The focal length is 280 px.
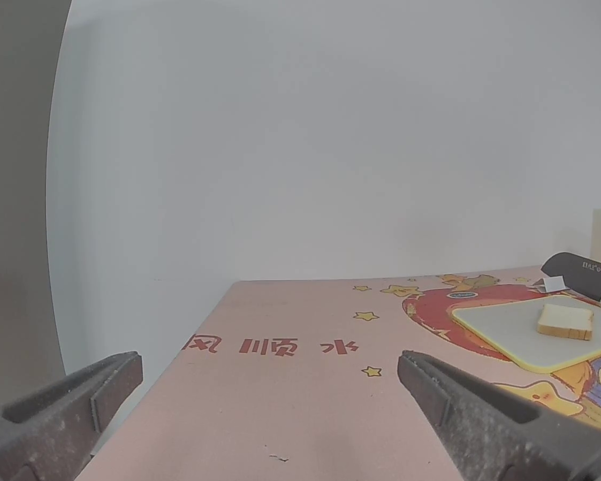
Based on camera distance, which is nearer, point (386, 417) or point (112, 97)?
point (386, 417)

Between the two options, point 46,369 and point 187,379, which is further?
point 46,369

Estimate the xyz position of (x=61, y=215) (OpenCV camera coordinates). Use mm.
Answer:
(-644, -60, 589)

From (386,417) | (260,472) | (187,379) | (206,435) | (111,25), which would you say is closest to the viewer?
(260,472)

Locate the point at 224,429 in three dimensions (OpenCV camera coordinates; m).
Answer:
(-0.051, 0.140, 0.177)

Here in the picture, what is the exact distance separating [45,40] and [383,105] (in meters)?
0.763

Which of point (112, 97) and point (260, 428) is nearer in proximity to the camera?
point (260, 428)

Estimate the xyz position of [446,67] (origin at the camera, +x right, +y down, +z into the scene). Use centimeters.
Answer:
(40.1, -44.7, 62.4)

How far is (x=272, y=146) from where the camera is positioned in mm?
614

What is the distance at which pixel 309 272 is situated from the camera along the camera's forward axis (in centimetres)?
64.4

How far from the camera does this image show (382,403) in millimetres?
213

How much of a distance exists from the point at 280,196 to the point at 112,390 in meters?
0.575

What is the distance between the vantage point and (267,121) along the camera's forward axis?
60.8 centimetres

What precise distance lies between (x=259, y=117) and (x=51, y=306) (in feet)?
2.013

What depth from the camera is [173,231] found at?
61.6cm

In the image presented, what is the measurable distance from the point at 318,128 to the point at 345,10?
35.0 centimetres

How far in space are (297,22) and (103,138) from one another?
1.934 ft

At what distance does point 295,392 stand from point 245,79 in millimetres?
648

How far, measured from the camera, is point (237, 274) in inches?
24.96

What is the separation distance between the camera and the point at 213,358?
11.09 inches

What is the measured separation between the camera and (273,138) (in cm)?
61.3

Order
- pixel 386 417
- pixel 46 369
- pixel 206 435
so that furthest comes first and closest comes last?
pixel 46 369
pixel 386 417
pixel 206 435

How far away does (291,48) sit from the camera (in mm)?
595
